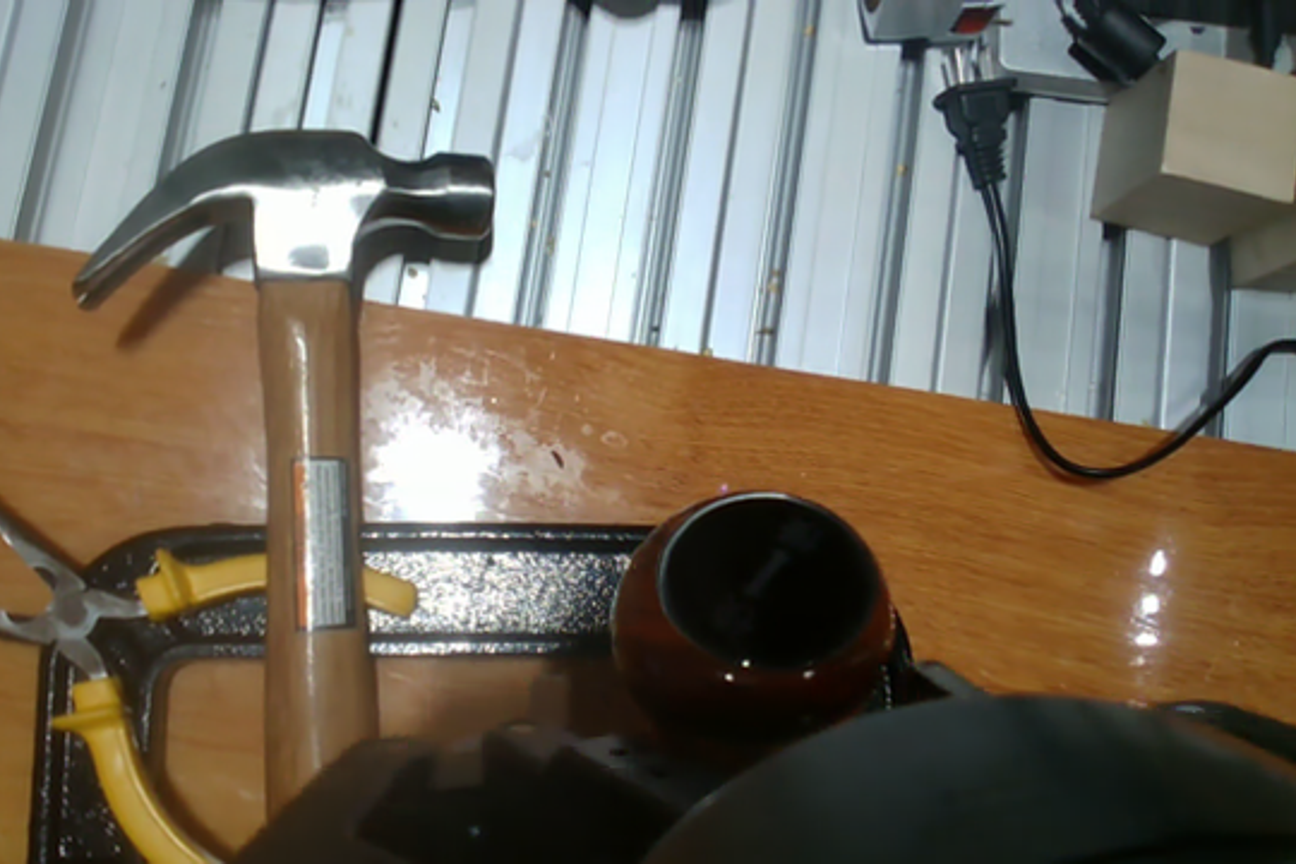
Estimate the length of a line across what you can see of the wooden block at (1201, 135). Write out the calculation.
True span ≈ 7.1 cm
Endpoints: (1187, 242), (1213, 56)
Span in pixels = √((1213 − 1187)² + (242 − 56)²) = 188 px
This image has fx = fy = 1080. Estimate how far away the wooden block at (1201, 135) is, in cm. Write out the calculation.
Distance = focal length × true span / span in pixels = 1080 × 7.1 / 188 = 40.8 cm
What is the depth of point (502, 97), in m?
0.420
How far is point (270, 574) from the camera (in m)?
0.339
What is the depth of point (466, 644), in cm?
37.7
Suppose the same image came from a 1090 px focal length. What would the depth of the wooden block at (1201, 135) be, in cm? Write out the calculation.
Distance = focal length × true span / span in pixels = 1090 × 7.1 / 188 = 41.2 cm
